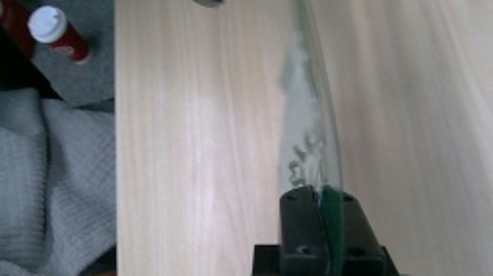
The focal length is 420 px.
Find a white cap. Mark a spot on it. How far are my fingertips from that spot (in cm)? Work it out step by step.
Where the fingertips would meet: at (306, 213), depth ≈ 11.2 cm
White cap: at (45, 22), depth ≈ 99.6 cm
Forward = object depth - fingertip depth = 99.6 - 11.2 = 88.4 cm
Right of the fingertips ≈ -54.9 cm
Down from the fingertips ≈ -40.0 cm
Straight-line distance = √(forward² + right² + down²) = √(88.4² + (-54.9)² + (-40.0)²) = 111.5 cm
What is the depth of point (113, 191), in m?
0.383
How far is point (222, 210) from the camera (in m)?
0.256
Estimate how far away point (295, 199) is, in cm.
11.6
